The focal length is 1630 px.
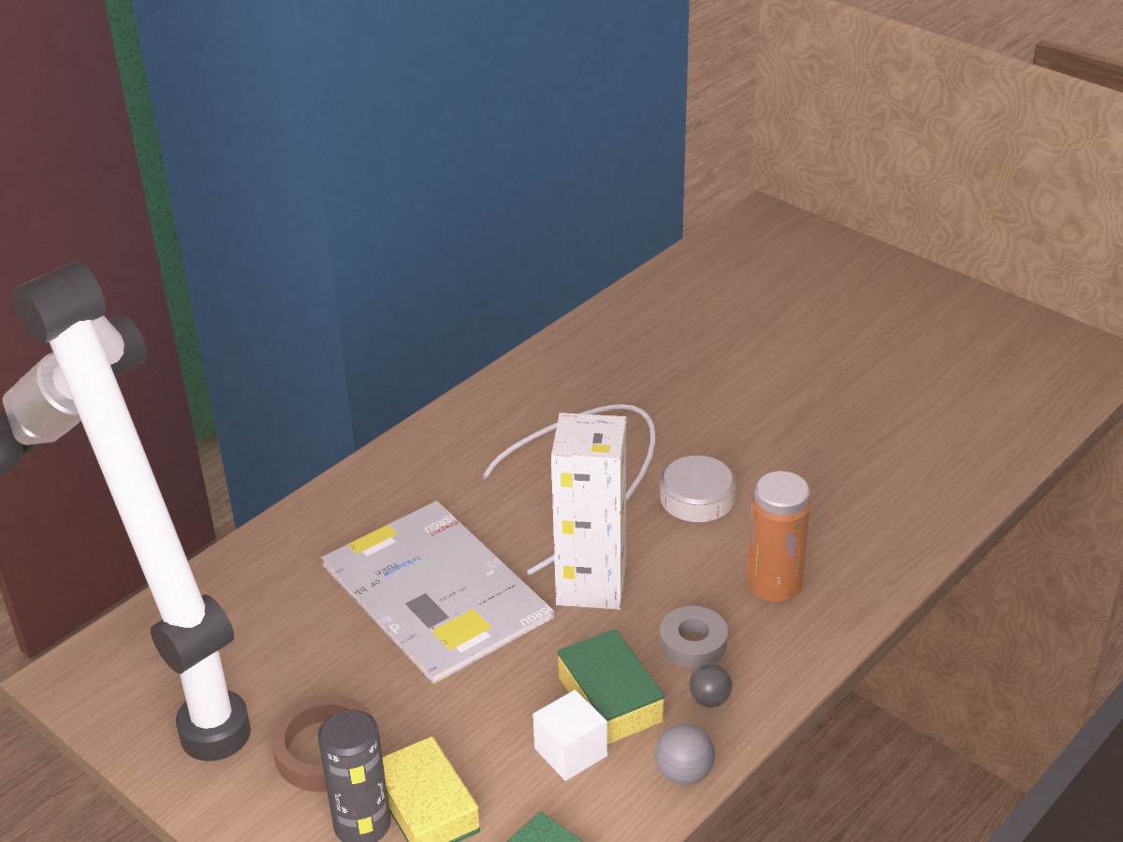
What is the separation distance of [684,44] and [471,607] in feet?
5.042

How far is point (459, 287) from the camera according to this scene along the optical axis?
2731mm

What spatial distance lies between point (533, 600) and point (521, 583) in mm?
29

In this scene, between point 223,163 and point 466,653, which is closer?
point 466,653

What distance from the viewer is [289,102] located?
7.673 ft

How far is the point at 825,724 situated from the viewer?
9.041ft

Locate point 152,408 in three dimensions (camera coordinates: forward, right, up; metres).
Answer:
(2.885, -0.726, 0.022)

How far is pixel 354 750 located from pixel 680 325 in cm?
89.6

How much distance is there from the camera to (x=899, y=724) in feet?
9.029

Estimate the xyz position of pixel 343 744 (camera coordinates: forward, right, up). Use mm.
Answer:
(1414, -189, -281)

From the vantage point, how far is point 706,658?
1650mm

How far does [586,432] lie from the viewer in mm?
1628

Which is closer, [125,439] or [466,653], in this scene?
[125,439]

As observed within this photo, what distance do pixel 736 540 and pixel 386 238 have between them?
970 mm

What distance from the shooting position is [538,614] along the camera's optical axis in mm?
1705

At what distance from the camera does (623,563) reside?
1738 millimetres

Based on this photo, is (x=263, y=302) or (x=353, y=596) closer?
(x=353, y=596)
